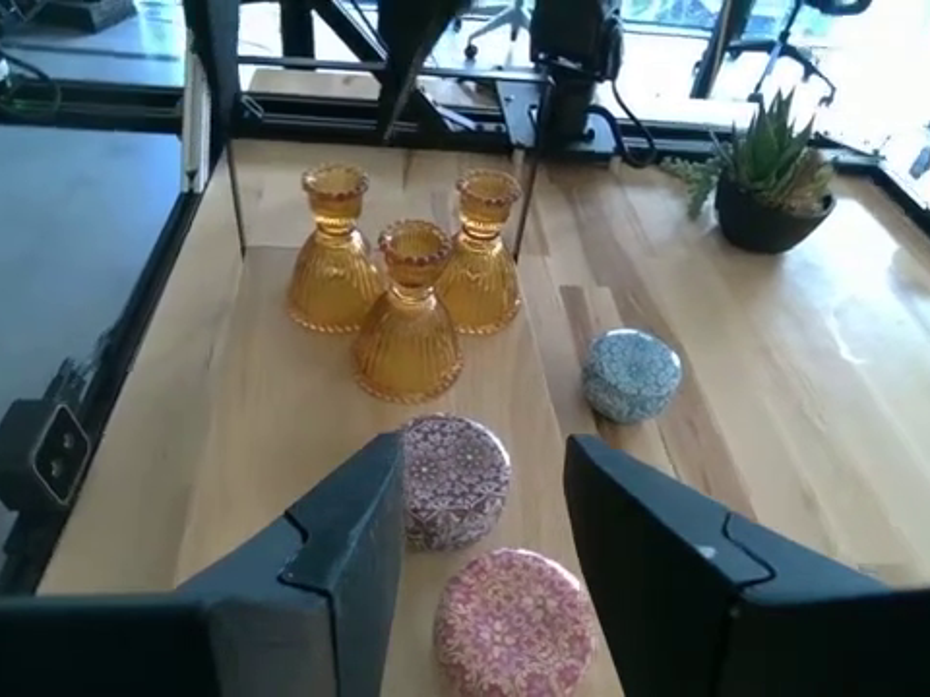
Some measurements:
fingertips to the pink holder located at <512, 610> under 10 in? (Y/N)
Y
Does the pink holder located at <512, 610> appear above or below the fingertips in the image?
below
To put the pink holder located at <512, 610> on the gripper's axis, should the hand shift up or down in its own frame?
down
